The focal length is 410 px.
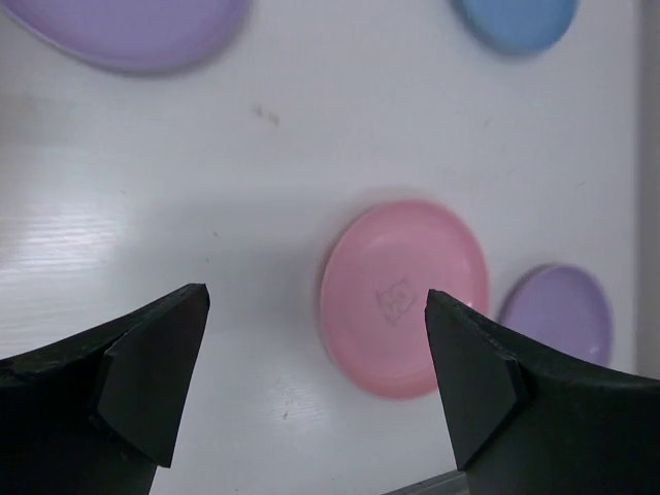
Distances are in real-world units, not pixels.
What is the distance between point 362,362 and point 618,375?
13.64 inches

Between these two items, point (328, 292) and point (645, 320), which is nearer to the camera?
point (328, 292)

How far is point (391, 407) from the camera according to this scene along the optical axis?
428mm

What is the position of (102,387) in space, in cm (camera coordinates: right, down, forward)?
(-4.7, 2.8, 8.3)

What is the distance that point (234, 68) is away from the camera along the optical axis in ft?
1.157

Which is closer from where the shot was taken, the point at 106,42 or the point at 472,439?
the point at 472,439

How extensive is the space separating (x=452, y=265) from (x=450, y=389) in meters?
0.357

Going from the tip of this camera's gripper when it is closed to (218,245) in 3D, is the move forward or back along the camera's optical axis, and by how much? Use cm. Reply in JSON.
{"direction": "forward", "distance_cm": 20.0}

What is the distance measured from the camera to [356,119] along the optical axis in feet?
1.326

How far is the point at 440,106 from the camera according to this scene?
448 millimetres

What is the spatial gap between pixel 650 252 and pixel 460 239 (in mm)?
372

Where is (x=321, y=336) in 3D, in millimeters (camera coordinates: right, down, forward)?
(-8, 83, 392)

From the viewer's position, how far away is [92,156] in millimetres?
309

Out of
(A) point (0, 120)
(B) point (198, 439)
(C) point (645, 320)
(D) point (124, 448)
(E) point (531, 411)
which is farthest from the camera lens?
(C) point (645, 320)

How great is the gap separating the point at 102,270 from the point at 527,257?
469mm

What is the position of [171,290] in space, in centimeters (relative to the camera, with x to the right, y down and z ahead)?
(-13.1, 3.2, 33.5)

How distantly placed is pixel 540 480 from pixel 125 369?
8.8cm

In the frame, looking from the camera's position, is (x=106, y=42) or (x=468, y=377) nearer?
(x=468, y=377)

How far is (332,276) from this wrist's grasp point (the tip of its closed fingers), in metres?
0.237

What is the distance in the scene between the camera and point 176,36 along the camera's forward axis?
327 millimetres

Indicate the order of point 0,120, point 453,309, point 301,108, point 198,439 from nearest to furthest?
1. point 453,309
2. point 0,120
3. point 198,439
4. point 301,108

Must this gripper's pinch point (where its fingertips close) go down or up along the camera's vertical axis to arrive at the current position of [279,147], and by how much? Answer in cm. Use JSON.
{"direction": "up", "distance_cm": 11.1}

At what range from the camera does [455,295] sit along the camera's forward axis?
458 millimetres

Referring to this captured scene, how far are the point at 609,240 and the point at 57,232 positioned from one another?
66.9 cm

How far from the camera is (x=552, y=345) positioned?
52.6 cm

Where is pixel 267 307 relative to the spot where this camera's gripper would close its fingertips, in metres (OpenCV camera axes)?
(-0.051, 0.035, 0.220)

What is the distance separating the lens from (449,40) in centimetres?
45.0
